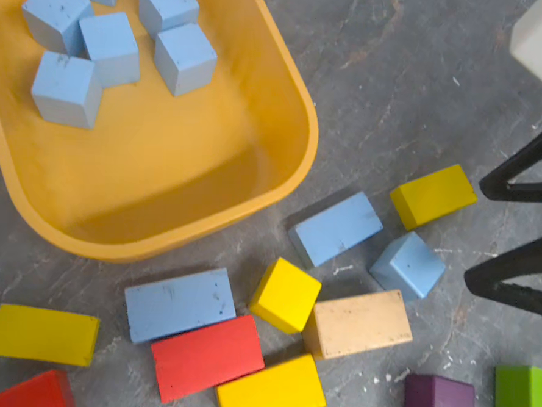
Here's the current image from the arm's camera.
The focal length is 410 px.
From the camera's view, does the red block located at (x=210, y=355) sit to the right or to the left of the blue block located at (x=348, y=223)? left
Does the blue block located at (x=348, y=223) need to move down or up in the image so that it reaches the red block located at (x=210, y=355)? down
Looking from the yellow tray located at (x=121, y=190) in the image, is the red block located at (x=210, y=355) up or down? down
